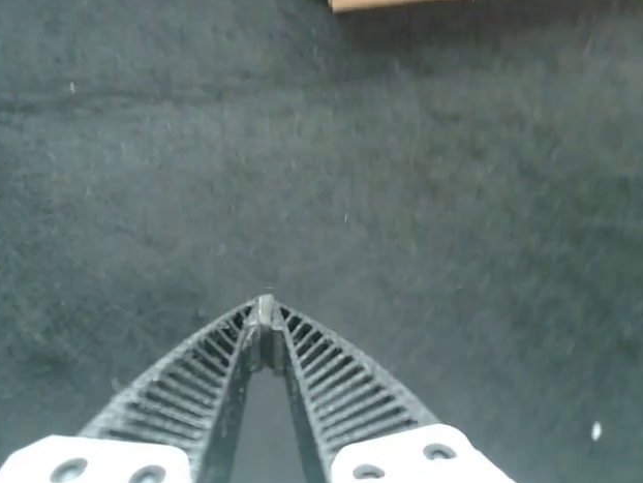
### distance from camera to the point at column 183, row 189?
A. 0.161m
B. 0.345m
A.

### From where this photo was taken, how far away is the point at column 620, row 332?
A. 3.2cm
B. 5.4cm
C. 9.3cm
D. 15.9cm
D.

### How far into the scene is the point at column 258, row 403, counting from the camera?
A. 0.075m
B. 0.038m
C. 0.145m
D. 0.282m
C.

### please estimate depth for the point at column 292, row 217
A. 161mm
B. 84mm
A.

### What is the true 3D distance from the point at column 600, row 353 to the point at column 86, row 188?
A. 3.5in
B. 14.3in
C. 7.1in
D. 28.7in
C.

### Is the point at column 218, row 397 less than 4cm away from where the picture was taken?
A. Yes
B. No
B.

